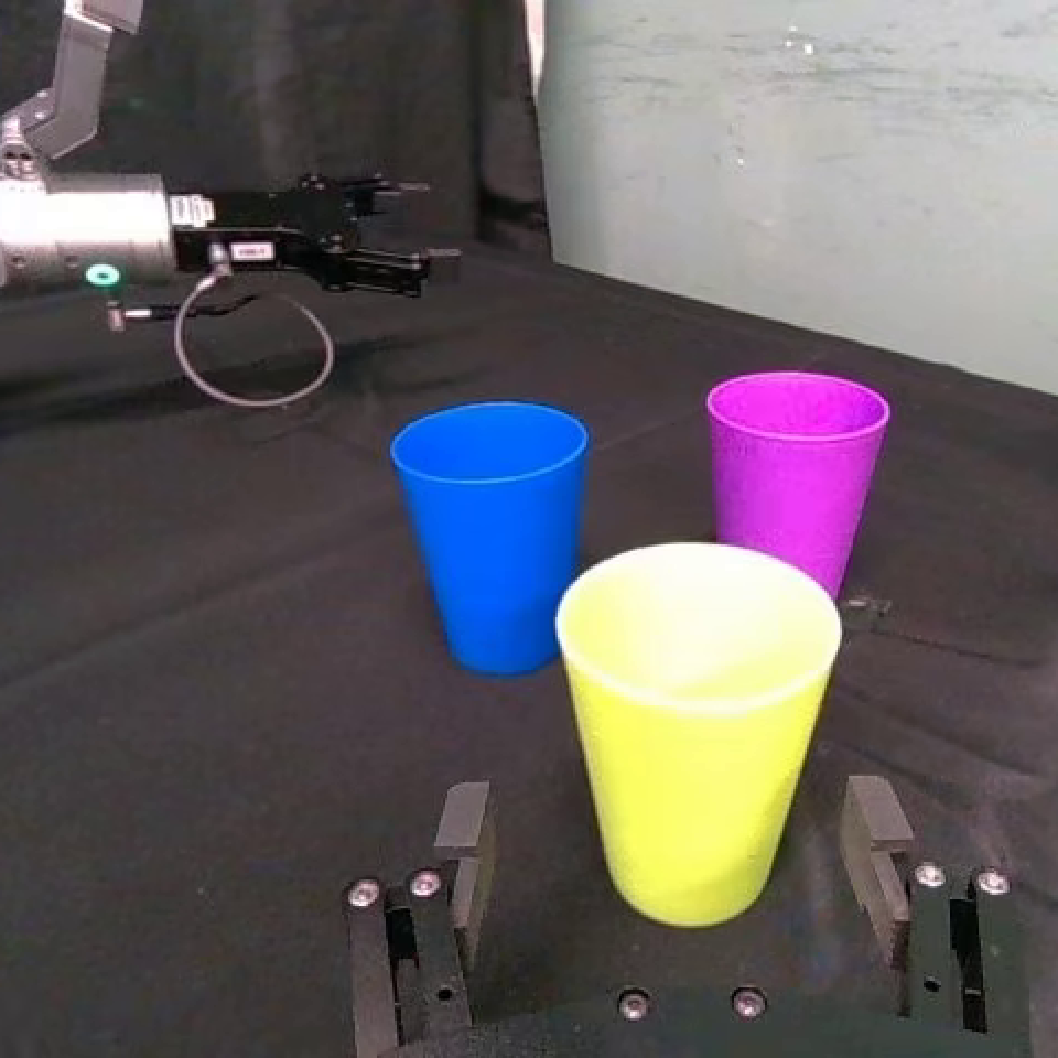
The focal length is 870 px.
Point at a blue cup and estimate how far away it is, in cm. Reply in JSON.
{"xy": [497, 556], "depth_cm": 27.4}
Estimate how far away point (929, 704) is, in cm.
29.1
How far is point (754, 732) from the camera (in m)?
0.175
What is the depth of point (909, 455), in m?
0.460
